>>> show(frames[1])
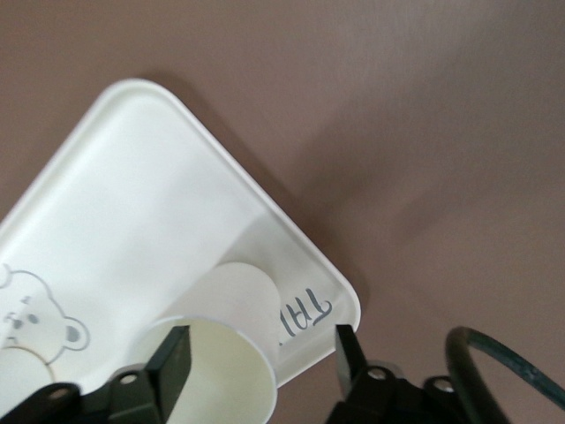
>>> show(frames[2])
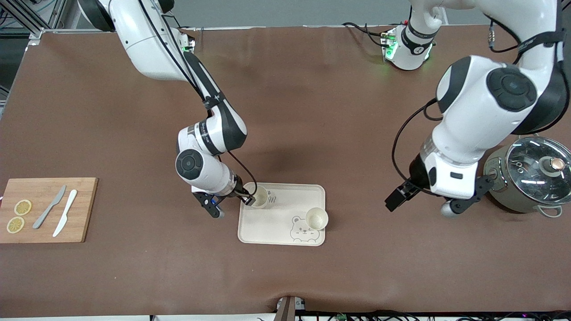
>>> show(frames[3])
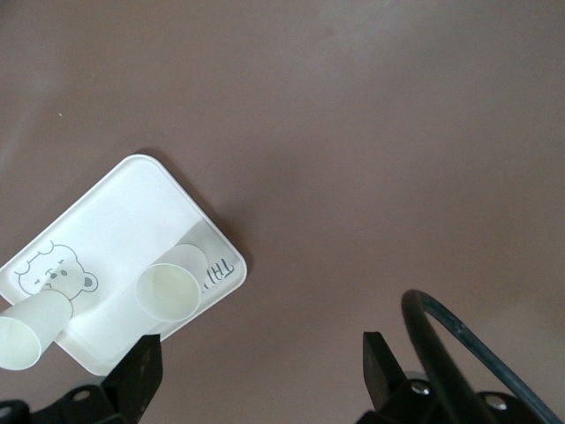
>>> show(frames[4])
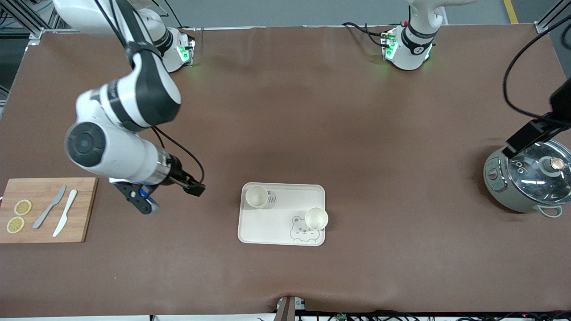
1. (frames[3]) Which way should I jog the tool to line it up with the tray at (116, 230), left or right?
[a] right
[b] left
b
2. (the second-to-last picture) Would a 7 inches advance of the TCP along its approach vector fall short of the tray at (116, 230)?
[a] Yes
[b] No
a
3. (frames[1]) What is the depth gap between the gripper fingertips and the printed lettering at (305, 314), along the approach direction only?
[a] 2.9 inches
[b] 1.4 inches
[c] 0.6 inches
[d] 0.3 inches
a
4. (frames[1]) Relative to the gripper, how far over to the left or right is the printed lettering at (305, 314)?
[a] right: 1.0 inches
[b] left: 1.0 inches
a
